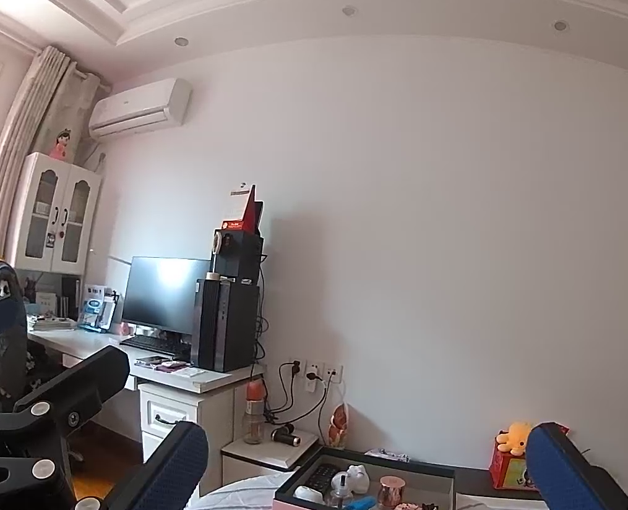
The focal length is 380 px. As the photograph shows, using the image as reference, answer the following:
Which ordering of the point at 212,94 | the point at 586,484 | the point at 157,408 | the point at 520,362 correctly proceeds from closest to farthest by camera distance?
1. the point at 586,484
2. the point at 157,408
3. the point at 520,362
4. the point at 212,94

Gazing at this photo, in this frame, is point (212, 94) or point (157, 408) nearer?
point (157, 408)

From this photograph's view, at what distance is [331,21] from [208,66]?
877 millimetres

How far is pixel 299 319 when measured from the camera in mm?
1750

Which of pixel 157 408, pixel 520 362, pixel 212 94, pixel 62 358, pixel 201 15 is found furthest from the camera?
pixel 212 94

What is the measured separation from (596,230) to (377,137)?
113.6cm

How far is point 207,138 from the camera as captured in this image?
6.978ft

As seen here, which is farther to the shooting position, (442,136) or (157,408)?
(442,136)

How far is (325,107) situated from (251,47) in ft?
2.551

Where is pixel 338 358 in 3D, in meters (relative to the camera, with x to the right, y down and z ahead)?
(0.105, 0.464, 1.664)

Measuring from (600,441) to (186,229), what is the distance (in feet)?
7.797

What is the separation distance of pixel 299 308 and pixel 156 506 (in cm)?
169.7

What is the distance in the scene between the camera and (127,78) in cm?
254.4

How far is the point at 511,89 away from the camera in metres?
1.638

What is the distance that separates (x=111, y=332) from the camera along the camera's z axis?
6.729 ft

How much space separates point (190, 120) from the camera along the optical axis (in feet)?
7.243

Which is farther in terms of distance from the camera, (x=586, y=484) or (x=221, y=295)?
(x=221, y=295)

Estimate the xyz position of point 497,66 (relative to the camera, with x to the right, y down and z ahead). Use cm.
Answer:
(91.3, -104.5, 167.9)

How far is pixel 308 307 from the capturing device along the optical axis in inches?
68.80

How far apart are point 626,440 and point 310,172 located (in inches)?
79.96

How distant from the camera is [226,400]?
141.6 cm

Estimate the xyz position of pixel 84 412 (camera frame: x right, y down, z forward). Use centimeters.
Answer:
(-8.2, 5.0, 10.7)

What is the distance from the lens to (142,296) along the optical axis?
188.2cm
